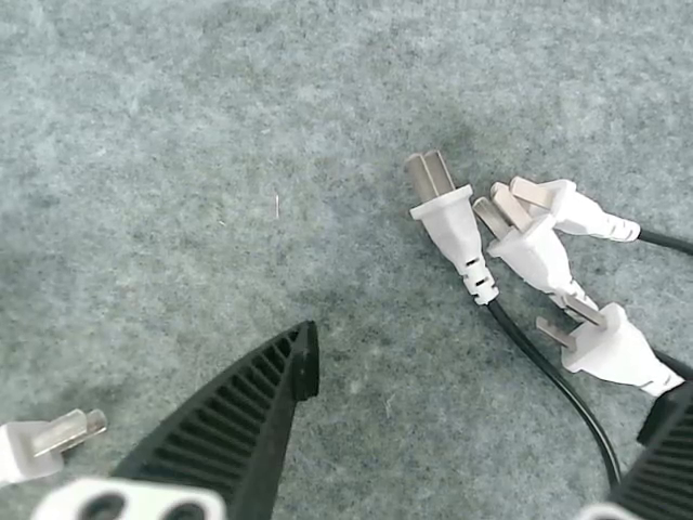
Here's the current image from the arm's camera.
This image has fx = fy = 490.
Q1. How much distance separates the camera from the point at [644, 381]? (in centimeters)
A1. 16.1

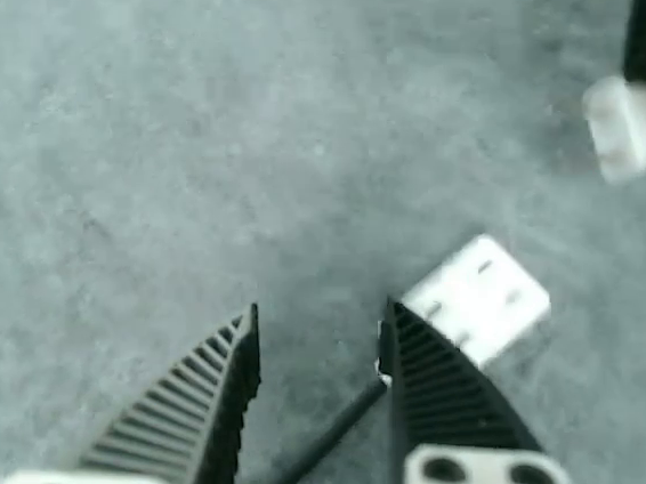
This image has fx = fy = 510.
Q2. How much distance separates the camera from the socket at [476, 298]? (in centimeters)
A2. 16.4

